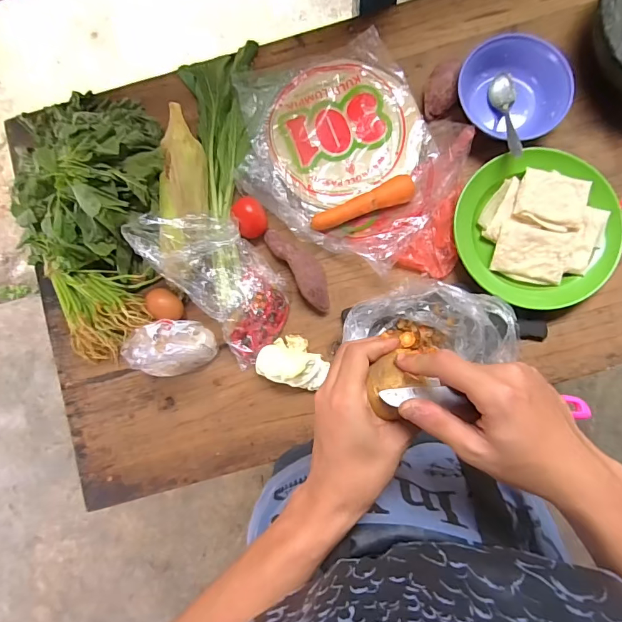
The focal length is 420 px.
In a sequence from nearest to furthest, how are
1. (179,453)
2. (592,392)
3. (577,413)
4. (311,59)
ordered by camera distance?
(577,413) < (179,453) < (311,59) < (592,392)

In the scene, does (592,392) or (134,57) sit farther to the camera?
(134,57)

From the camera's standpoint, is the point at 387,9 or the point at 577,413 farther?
the point at 387,9

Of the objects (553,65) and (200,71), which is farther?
(200,71)

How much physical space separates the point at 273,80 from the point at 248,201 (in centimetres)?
20.8

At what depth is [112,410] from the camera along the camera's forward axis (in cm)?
60.4

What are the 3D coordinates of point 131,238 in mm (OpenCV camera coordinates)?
(-222, -89, 521)

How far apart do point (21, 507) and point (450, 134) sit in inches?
72.13

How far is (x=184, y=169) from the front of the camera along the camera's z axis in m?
0.576

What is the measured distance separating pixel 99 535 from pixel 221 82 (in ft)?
4.981

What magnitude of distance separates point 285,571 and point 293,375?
10.41 inches

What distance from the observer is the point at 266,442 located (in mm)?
582

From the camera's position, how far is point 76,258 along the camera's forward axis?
0.563 meters

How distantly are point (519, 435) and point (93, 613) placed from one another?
1804 millimetres

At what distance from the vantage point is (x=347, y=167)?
2.042 ft

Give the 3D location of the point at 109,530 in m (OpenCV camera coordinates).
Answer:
(-0.703, 0.768, 1.462)

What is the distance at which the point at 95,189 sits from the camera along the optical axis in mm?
529

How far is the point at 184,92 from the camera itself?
2.175 feet

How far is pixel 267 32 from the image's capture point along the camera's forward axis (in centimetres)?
179.8

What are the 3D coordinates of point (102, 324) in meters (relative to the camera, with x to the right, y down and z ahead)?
(-0.278, 0.018, 0.564)

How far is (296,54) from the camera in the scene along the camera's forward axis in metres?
0.670

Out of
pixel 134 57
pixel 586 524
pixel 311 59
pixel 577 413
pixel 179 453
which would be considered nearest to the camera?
pixel 586 524

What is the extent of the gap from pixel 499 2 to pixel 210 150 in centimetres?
51.4
